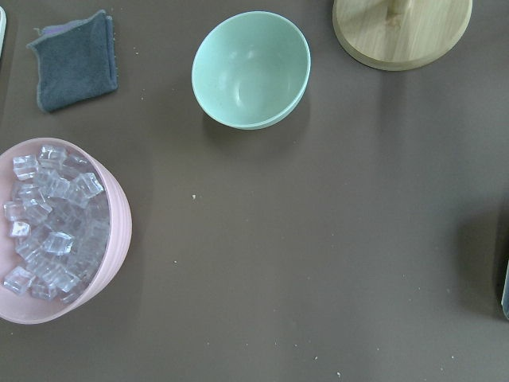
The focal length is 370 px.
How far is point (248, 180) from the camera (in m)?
0.444
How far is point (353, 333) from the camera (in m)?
0.388
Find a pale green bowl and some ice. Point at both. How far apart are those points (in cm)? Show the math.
Pale green bowl: pixel (251, 65), depth ≈ 45.0 cm
Ice: pixel (25, 166), depth ≈ 42.6 cm
Offset across the image ≈ 29.0 cm
Depth offset = 45.0 - 42.6 = 2.4 cm
Straight-line distance = √(offset across the image² + depth offset²) = √(29.0² + 2.4²) = 29.1 cm
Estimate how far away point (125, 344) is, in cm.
45.0
